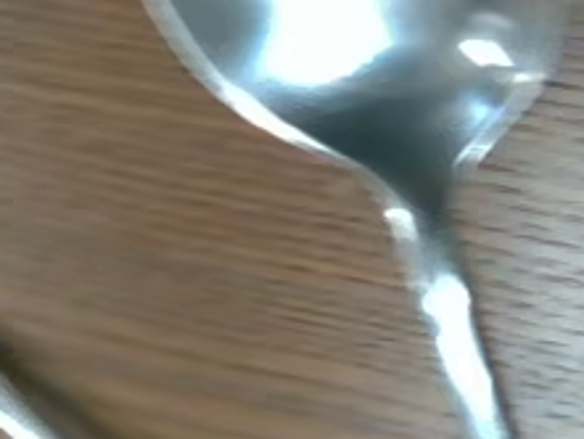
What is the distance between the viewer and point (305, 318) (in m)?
0.135

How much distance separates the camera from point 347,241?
0.123 meters

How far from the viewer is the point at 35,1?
4.27 inches

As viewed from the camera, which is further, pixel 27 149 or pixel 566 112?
pixel 27 149

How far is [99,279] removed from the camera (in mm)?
139

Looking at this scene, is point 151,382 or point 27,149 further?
point 151,382

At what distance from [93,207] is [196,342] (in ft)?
0.098

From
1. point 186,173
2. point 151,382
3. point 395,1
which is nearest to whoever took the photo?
point 395,1

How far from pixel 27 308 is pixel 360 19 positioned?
0.085 meters

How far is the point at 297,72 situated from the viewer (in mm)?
99

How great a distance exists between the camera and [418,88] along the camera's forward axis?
99 mm

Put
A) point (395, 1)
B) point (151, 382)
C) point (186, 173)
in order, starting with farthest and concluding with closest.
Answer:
point (151, 382) → point (186, 173) → point (395, 1)

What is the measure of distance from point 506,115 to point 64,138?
6.1cm

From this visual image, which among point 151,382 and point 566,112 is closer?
point 566,112

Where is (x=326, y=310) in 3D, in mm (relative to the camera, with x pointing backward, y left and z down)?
(-133, -5, 14)

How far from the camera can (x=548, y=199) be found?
111 millimetres

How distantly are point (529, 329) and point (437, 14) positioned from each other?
0.054m

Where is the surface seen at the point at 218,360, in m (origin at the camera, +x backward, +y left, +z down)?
(-0.145, 0.013, 0.024)

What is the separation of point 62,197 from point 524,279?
0.069 metres

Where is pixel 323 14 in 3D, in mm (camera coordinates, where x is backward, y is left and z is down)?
(-93, -3, -22)

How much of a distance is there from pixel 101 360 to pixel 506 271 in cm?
7.3

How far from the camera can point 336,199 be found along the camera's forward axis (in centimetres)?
11.9

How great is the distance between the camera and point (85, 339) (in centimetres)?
15.0
